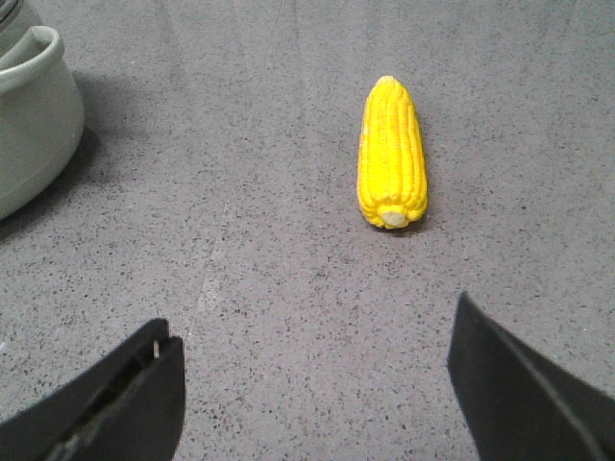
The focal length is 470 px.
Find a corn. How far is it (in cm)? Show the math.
Position in the image: (391, 178)
Opposite edges: (359, 152), (422, 152)
Span in the image = 422 - 359 = 63 px
True span ~ 4.8 cm
Depth = focal length * true span / span in the image = 470 * 4.8 / 63 = 35.8 cm
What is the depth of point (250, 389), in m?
0.286
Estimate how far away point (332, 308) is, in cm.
32.0
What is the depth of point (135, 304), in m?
0.330
